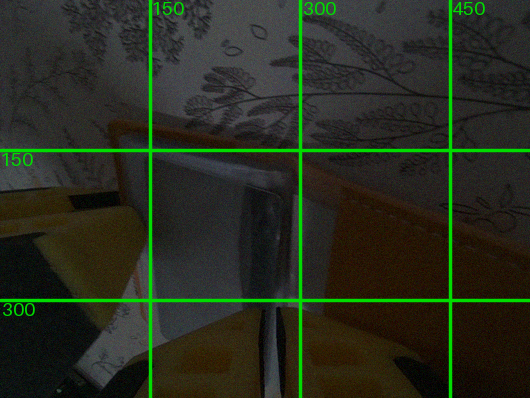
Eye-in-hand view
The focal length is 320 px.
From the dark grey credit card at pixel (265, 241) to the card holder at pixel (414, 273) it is 41 millimeters.
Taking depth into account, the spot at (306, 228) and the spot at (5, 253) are 80 millimeters apart.
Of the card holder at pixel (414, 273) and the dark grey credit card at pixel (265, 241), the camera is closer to the card holder.
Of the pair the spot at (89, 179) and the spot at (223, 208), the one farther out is the spot at (89, 179).
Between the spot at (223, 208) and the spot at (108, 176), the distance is 86 millimeters.
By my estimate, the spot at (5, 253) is 82 millimeters from the camera.
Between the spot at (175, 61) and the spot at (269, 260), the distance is 71 millimeters.
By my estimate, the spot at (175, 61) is 106 millimeters from the camera.
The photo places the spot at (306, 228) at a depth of 94 millimeters.
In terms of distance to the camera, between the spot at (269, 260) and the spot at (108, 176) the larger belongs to the spot at (108, 176).
